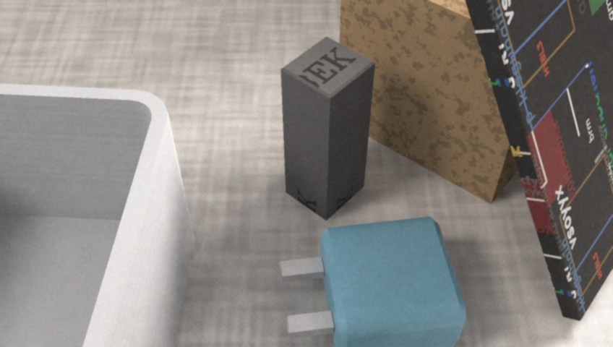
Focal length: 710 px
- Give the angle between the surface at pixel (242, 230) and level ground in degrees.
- 0°.
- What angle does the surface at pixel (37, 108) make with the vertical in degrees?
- 0°.
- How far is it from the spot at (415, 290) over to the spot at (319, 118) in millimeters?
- 65 millimeters.
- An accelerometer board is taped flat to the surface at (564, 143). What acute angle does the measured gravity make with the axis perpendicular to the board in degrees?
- 61°.
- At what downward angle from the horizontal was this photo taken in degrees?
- 49°.
